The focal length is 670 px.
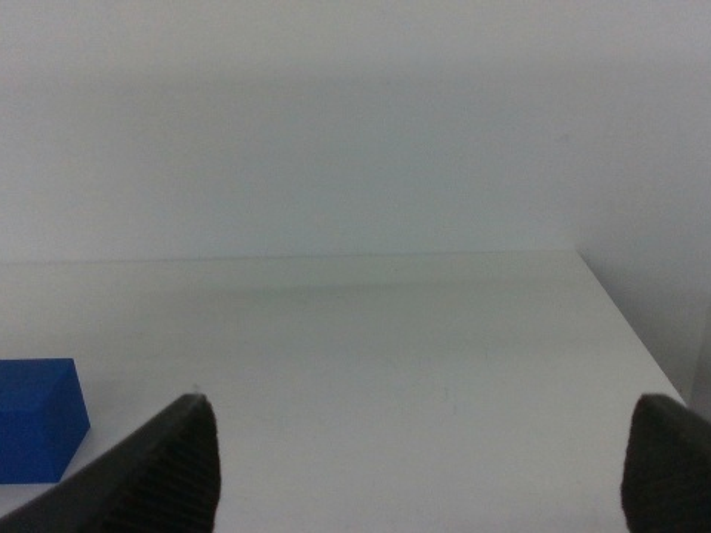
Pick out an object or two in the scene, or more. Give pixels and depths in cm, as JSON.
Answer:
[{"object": "blue cube", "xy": [17, 422], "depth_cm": 35.9}]

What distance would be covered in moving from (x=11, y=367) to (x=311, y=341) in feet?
0.675

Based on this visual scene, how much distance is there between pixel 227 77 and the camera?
1.959 feet

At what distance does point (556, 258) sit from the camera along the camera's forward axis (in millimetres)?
655

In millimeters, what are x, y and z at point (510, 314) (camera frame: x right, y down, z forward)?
(128, 40, 551)

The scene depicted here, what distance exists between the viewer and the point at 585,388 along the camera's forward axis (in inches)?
17.79

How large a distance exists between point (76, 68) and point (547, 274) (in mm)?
459

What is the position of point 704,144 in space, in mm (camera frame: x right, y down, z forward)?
(332, -116, 630)

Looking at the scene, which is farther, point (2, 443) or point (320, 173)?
point (320, 173)

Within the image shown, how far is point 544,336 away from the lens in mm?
517

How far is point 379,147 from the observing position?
0.625 m

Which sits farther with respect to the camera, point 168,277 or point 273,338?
point 168,277

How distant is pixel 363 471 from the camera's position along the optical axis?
382mm

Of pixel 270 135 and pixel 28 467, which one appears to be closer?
pixel 28 467

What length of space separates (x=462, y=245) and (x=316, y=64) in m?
0.225

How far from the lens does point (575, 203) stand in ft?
2.141

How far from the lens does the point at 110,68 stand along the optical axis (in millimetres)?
593

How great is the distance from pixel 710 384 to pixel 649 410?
2.229 ft
